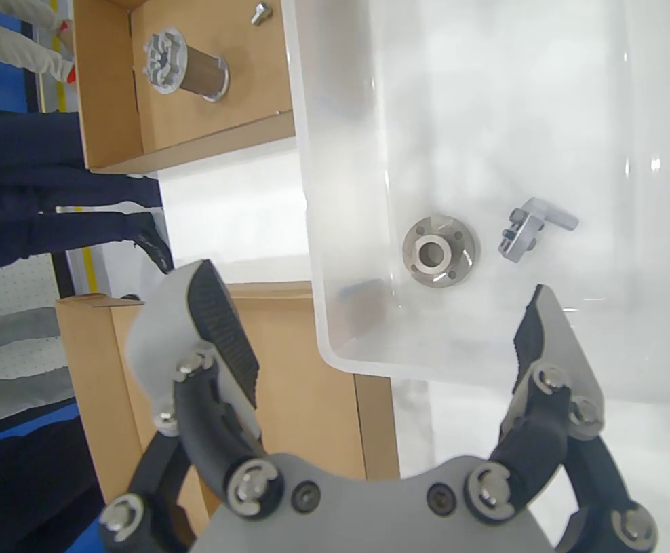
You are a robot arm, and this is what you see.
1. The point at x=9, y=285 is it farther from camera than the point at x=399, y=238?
Yes
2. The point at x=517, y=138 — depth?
0.211 m
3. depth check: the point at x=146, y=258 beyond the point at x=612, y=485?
Yes
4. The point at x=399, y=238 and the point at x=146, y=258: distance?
1.666 m
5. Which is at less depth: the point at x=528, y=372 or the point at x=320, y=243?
The point at x=528, y=372
